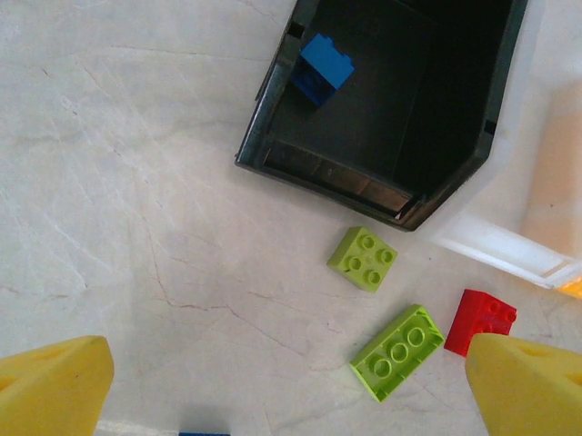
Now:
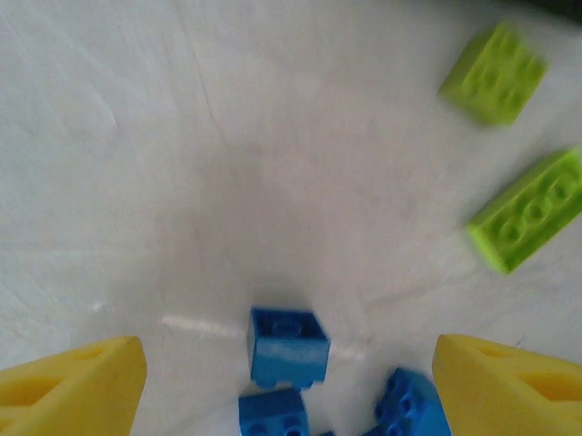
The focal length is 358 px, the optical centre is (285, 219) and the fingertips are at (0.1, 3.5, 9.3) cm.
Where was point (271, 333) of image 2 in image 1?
out of view
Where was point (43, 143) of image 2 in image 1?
[25, 301]
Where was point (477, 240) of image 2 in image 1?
[358, 374]
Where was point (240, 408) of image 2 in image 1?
out of view
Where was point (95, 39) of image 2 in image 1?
[79, 229]
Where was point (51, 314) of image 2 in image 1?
out of view
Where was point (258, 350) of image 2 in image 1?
out of view
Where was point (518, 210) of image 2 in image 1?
[387, 351]
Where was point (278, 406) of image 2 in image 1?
out of view
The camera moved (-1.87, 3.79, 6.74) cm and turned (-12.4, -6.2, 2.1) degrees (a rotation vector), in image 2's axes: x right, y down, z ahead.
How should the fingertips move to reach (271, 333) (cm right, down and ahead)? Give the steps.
Same point in image 1: out of view, so can't triangulate
Estimated depth: about 15.6 cm
Right of the camera = (x - centre x) * depth / focal length = (271 - 285) * 15.6 / 358 = -0.6 cm
Down from the camera = (y - centre y) * depth / focal length = (333 - 219) * 15.6 / 358 = 5.0 cm
Offset = (right, down, depth) - fingertips = (-0.6, 5.0, 15.6) - (0.1, 3.5, 9.3) = (-0.7, 1.5, 6.3) cm
Would the fingertips close on that exact spot? no
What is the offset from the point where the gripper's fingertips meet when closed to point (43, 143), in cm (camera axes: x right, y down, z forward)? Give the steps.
Same point in image 1: (25, 301)
Lens distortion: small
Without the rotation = (25, 301) rotated by (12.4, 6.2, -2.1) degrees = (87, 227)
Shift in y = 227 - 143 = 84 px
Pixels from centre = 227 - 219 = 8 px
Depth = (focal length * move down - pixels from centre * move ahead) / shift = (358 * 3.79 - 8 * 6.74) / 84 = (1356.82 - 53.92) / 84 = 1302.9 / 84 = 15.5 cm
Right of the camera: about -10.6 cm
Down from the camera: about -3.4 cm
Offset = (right, down, depth) - fingertips = (-10.6, -3.4, 15.5) - (0.1, 3.5, 9.3) = (-10.7, -6.9, 6.2) cm
Would the fingertips close on that exact spot? no
